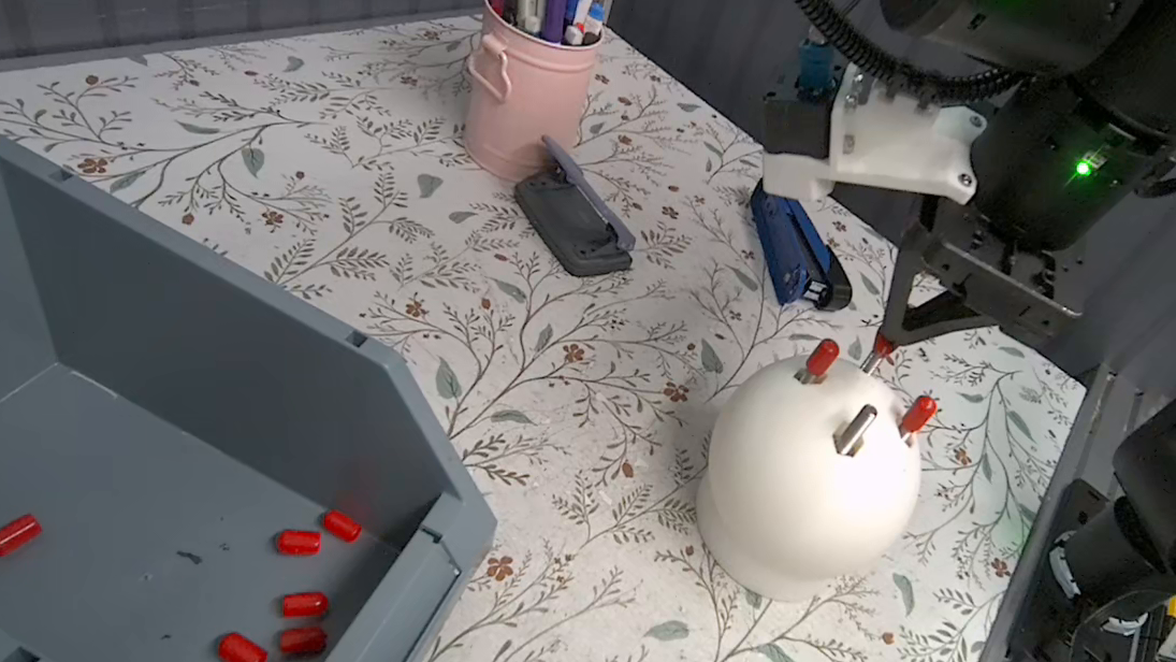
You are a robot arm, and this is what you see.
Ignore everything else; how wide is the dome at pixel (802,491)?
0.113 m.
